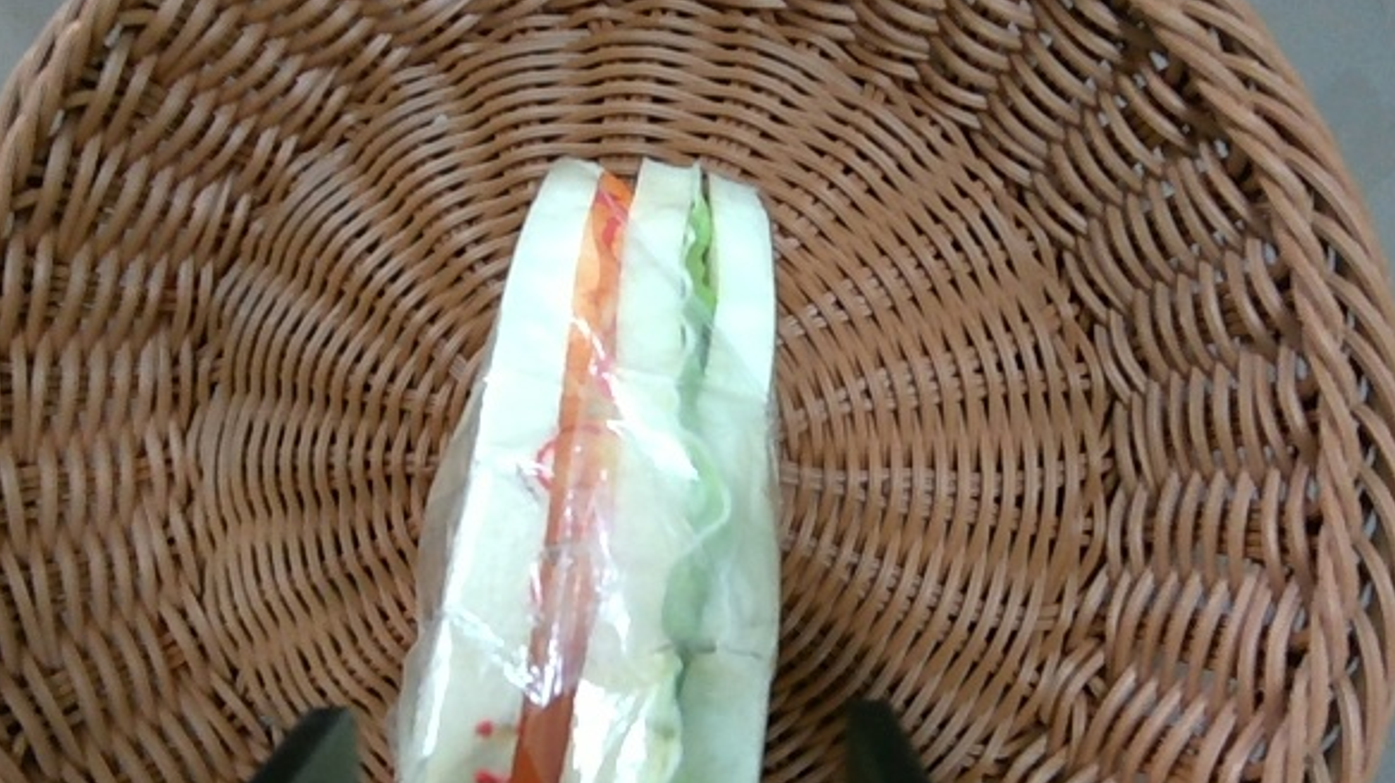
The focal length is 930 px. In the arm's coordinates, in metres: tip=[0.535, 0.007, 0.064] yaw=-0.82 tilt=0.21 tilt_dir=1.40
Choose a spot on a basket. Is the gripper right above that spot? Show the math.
Basket: at (1092, 378)
Going straight down, the gripper lands at: (593, 682)
Gap right in the image ≈ 0.103 m
Gap up in the image ≈ 0.053 m
Image right, in the arm's axes = (cos(yaw), sin(yaw)) = (cos(-0.82), sin(-0.82)) = (0.682, -0.731)
Image up, in the arm's axes = (-sin(yaw), cos(yaw)) = (0.731, 0.682)
Move = gap right · image right + gap up · image up = 0.103 · (0.682, -0.731) + 0.053 · (0.731, 0.682) = (0.109, -0.039) m
Target = tip + move = (0.535, 0.007) + (0.109, -0.039) = (0.644, -0.032) m
Distance to move = √(0.109² + (-0.039)²) = 0.116 m
Lined up (within 0.02 m)? 0.116 ≥ 0.02, so no
